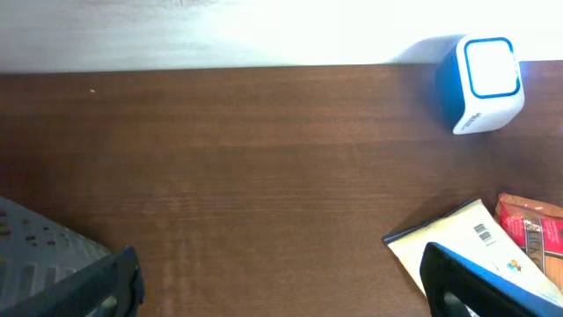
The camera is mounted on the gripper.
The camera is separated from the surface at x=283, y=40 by forty-four centimetres.
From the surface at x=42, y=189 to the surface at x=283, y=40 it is forty-one centimetres.
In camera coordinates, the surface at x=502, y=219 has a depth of thirty-eight centimetres.
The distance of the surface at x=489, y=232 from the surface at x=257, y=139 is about thirty-three centimetres.
